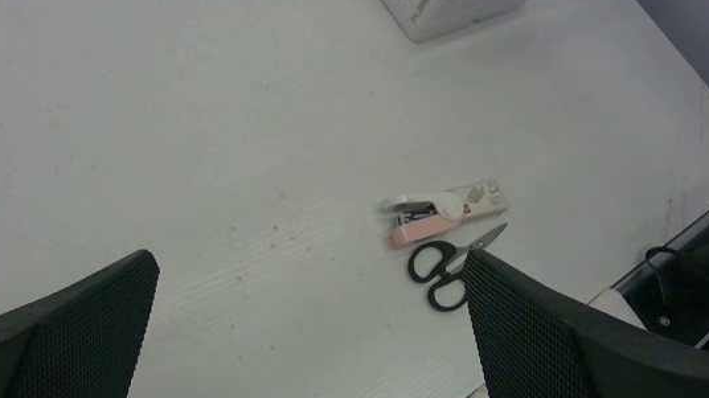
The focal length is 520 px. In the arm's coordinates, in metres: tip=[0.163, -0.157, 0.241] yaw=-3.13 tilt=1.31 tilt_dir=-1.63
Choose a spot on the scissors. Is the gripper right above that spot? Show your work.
Scissors: at (451, 253)
Spot straight below the gripper: (224, 385)
Gap right in the picture: about 0.182 m
Gap up in the picture: about 0.114 m
Picture right, in the arm's axes = (cos(yaw), sin(yaw)) = (cos(-3.13), sin(-3.13)) = (-1.000, -0.012)
Picture up, in the arm's axes = (-sin(yaw), cos(yaw)) = (0.012, -1.000)
Move = gap right * picture right + gap up * picture up = 0.182 * (-1.000, -0.012) + 0.114 * (0.012, -1.000) = (-0.181, -0.116) m
Target = tip + move = (0.163, -0.157) + (-0.181, -0.116) = (-0.018, -0.273) m
Distance to move = sqrt((-0.181)^2 + (-0.116)^2) = 0.215 m
Lined up (within 0.02 m)? 0.215 >= 0.02, so no
